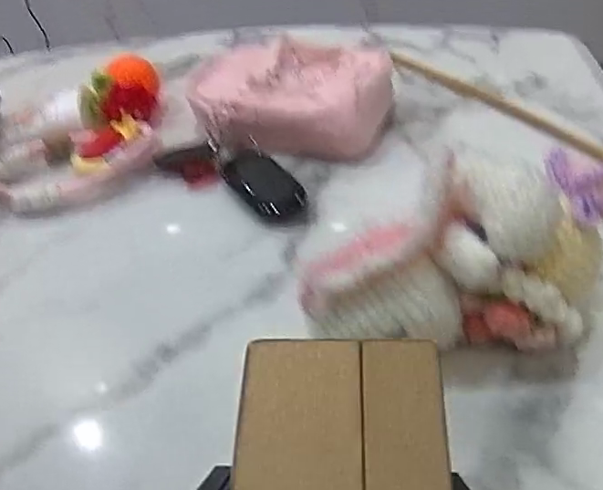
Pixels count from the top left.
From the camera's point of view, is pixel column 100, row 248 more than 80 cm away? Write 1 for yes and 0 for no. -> 0
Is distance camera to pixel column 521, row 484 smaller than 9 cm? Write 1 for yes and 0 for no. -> 0
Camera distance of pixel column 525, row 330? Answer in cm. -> 24.4
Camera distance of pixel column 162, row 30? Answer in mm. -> 1444
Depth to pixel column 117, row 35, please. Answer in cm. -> 145.1
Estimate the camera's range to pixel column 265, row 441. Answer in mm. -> 121
